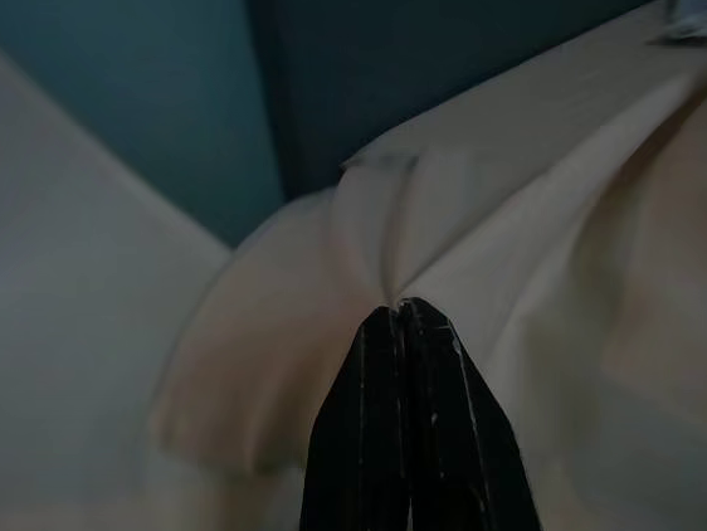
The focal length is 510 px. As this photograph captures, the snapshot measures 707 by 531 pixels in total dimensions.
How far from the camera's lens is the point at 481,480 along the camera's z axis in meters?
0.065

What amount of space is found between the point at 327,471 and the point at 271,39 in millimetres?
542

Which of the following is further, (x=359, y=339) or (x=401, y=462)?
(x=359, y=339)

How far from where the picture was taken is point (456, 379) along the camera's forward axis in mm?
78

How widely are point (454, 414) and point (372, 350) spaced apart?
0.063 ft

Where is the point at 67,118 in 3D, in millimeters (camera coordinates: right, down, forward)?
(-247, -127, 445)

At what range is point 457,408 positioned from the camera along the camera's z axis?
74mm

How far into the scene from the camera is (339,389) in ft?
0.267

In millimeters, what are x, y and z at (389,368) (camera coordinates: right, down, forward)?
(6, 17, 83)

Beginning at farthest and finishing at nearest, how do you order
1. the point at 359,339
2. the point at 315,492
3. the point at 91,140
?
1. the point at 91,140
2. the point at 359,339
3. the point at 315,492

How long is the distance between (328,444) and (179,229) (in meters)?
0.438

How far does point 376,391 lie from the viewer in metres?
0.079

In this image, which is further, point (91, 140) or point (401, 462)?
point (91, 140)

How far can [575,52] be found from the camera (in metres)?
0.791

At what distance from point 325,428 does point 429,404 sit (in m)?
0.016

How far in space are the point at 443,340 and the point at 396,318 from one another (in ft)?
0.049

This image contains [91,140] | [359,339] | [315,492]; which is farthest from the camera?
[91,140]

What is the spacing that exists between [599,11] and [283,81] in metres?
0.591

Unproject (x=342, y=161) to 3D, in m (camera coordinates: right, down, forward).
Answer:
(-0.013, -0.134, 0.663)

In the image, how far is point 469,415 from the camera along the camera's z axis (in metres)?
0.073

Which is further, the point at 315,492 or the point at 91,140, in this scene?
the point at 91,140

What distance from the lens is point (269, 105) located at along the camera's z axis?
64.6cm

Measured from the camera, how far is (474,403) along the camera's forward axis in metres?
0.075
